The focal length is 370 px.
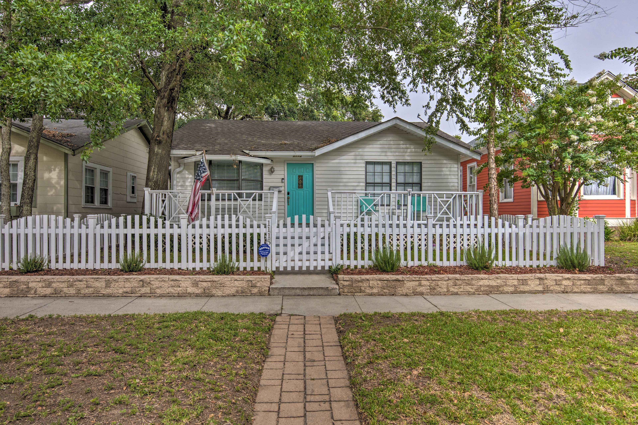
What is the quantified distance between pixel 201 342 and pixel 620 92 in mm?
19884

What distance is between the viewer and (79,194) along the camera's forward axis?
13438 millimetres

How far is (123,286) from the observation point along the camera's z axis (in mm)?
6539

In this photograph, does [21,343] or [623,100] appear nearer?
[21,343]

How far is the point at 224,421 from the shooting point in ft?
8.91

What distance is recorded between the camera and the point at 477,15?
1101 centimetres

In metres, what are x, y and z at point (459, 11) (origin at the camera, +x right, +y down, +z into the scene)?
(4.52, -6.46, 11.87)

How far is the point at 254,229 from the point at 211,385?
14.3 feet

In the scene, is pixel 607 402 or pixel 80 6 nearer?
pixel 607 402

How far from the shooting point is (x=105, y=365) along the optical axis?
3.50 meters

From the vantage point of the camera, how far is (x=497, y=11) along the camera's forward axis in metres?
10.3

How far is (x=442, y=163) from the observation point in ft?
46.3

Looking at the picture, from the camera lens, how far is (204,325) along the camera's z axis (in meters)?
4.77

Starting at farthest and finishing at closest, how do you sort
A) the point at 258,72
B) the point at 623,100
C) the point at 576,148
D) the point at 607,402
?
the point at 623,100 > the point at 258,72 > the point at 576,148 > the point at 607,402

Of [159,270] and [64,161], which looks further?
[64,161]

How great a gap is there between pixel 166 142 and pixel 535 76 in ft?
37.6

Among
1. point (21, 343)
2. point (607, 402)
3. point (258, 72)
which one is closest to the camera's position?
point (607, 402)

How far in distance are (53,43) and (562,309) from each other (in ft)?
40.0

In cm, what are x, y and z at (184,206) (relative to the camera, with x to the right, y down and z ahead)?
(-476, -22, 1302)

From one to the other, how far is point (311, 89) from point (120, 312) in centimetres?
2675

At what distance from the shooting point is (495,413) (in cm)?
278

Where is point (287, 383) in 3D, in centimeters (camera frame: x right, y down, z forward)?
(-28, 154, 333)

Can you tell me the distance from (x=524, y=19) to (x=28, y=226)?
13449 mm
